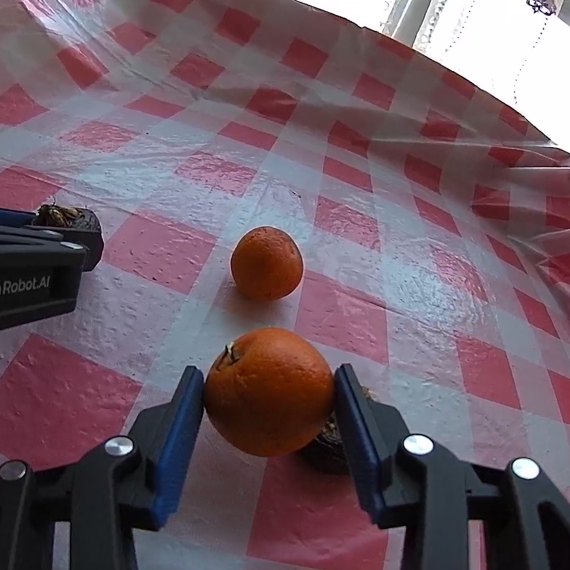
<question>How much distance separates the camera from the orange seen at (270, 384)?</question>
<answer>106 millimeters, roughly.</answer>
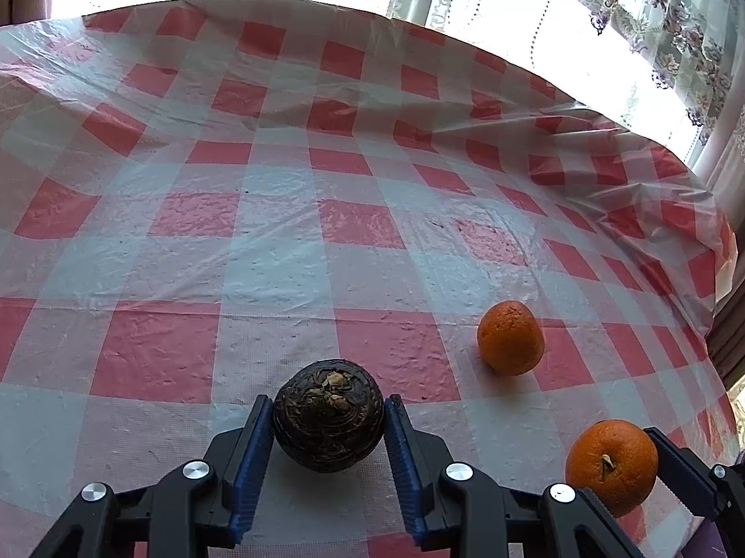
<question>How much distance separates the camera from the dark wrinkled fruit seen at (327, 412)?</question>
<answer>108 millimeters, roughly.</answer>
